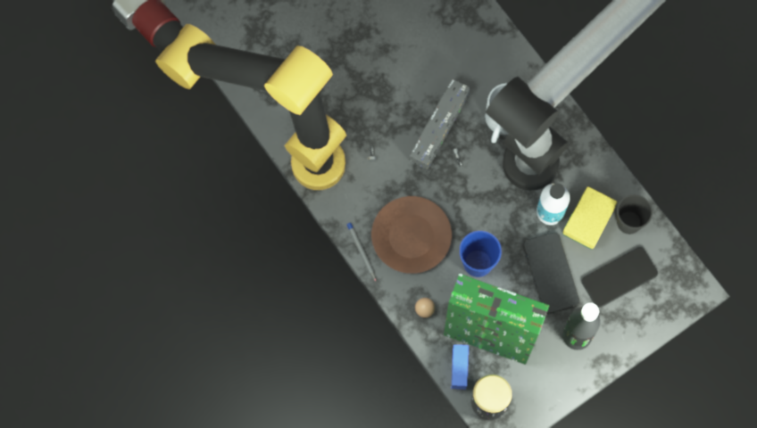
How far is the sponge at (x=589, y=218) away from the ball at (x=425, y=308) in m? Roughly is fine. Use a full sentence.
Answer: The real-world distance between the sponge at (x=589, y=218) and the ball at (x=425, y=308) is approximately 0.4 m.
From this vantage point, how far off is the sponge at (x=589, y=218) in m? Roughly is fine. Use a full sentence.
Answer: The distance between the lens and the sponge at (x=589, y=218) is 3.4 m.
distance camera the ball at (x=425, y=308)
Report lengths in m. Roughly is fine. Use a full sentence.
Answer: Seen from the camera, the ball at (x=425, y=308) lies at a depth of 3.4 m.
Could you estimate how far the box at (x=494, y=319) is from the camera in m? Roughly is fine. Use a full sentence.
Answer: The z-distance from the camera to the box at (x=494, y=319) is 3.1 m.
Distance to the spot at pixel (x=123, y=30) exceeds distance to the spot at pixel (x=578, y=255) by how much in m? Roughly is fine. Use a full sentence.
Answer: The range offset of the spot at pixel (x=123, y=30) beyond the spot at pixel (x=578, y=255) is 1.1 m.
